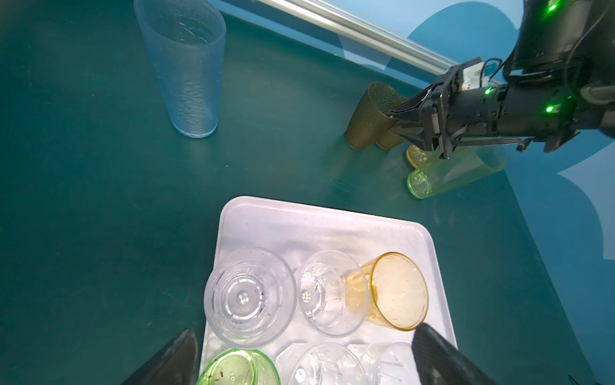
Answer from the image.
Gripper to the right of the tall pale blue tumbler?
Yes.
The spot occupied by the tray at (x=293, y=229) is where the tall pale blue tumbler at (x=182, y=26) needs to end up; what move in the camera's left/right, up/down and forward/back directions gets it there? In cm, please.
11.8 cm to the right, 21.6 cm down and 8.7 cm forward.
